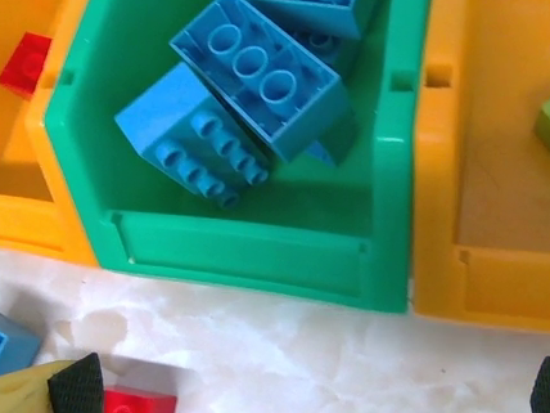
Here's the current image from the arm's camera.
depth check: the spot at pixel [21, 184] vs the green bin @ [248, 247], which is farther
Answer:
The spot at pixel [21, 184].
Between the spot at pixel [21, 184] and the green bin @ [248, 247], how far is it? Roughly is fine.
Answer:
About 6 in.
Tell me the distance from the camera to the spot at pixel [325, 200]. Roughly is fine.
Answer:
About 8 in.
